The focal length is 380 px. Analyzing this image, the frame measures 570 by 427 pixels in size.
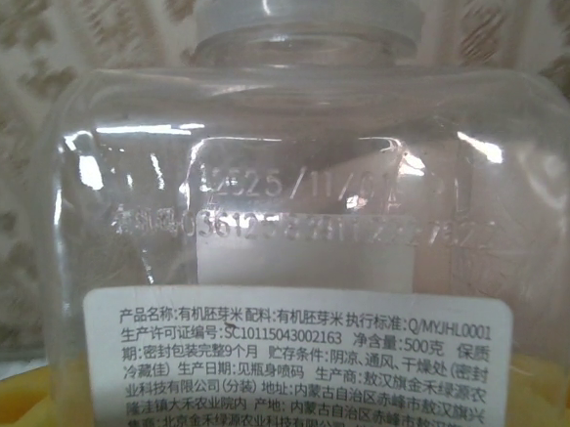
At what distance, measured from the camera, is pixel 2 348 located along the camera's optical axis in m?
0.582

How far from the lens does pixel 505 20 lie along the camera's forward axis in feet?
0.954

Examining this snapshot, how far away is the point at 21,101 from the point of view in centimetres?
32.9

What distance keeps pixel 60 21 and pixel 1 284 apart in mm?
372

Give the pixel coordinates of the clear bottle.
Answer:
(290, 179)

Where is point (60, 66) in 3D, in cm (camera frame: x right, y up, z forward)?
(-18.4, 12.0, 31.0)

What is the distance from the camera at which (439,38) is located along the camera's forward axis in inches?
11.78

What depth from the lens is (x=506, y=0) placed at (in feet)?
0.926

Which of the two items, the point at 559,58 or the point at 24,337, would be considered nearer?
the point at 559,58

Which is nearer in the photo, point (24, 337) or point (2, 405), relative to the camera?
point (2, 405)

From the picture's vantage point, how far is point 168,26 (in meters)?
0.292

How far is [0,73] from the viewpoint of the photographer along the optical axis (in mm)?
313

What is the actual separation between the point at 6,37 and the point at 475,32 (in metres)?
0.366

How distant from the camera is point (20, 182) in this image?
15.18 inches

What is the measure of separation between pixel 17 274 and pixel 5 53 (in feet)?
0.967

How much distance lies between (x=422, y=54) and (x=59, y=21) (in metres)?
0.284

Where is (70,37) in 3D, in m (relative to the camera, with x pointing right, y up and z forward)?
(-0.167, 0.137, 0.296)

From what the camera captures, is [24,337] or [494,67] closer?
[494,67]
